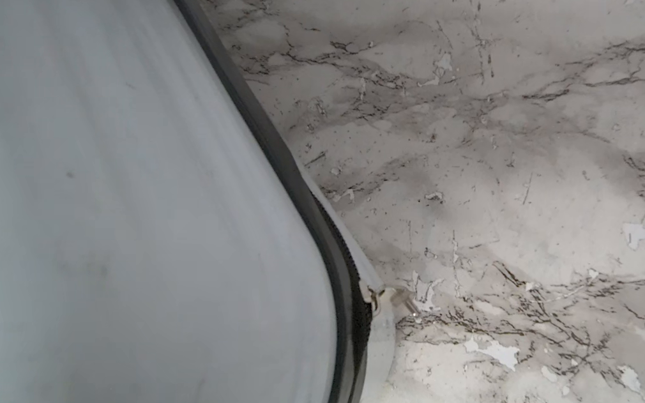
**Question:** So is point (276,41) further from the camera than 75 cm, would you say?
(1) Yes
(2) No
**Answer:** (2)

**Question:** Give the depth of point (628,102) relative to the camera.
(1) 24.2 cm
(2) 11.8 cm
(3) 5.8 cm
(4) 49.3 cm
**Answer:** (1)

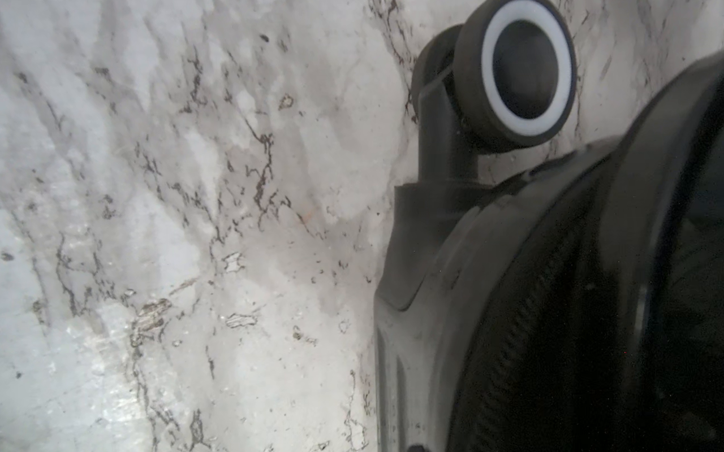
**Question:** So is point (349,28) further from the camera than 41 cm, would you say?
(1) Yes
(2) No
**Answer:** (2)

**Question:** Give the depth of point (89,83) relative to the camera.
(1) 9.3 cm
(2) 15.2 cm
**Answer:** (2)

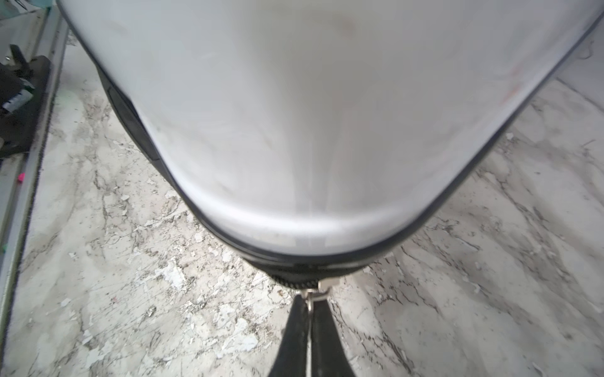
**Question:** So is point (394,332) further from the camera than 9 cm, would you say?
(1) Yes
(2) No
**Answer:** (1)

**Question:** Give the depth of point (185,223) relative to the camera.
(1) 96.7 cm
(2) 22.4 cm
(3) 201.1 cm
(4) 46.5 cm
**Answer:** (2)

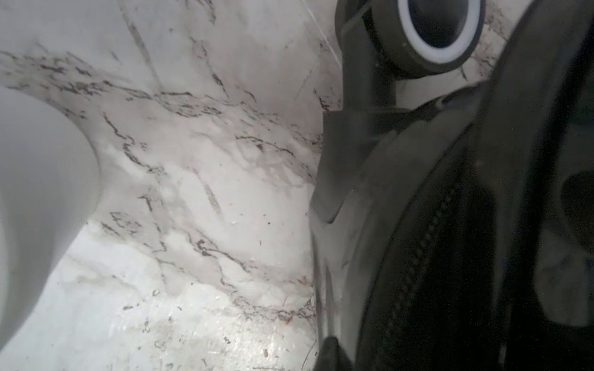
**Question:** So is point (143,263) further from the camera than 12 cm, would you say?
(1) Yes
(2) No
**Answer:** (1)

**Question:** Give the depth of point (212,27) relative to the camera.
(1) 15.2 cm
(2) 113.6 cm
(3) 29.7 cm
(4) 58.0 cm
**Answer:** (1)

